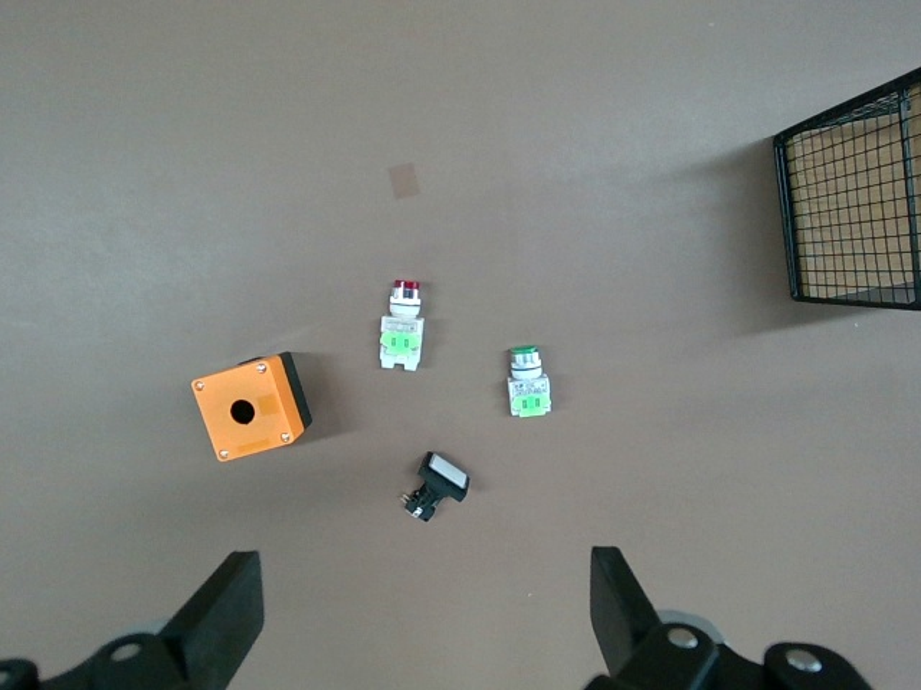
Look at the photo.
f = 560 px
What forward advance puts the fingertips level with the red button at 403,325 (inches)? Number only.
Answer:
13.9
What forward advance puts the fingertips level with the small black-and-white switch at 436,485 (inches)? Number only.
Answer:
14.1
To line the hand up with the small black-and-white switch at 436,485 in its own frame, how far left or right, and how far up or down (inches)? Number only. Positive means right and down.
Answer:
[-0.7, 3.8]
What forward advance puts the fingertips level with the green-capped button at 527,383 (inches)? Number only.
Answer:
14.0
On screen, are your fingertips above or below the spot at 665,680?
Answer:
above
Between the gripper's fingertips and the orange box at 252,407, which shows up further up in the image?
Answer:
the orange box at 252,407
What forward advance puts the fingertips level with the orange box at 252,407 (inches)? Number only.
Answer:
12.9
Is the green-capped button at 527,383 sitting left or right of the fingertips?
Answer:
right
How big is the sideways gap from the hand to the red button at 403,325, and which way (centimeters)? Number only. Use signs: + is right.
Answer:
-4.6
